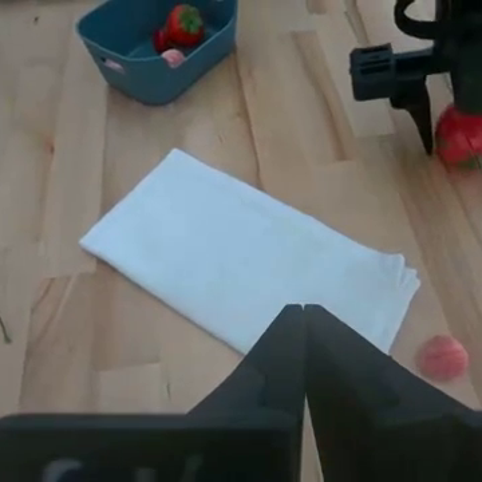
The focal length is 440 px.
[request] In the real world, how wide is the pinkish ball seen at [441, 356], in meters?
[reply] roughly 0.031 m
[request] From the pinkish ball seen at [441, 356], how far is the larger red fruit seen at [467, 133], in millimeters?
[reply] Roughly 185 mm.
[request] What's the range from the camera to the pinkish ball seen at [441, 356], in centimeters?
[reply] It's about 27.6 cm away.
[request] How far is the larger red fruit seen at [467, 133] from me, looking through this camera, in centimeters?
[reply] The depth is 35.1 cm.
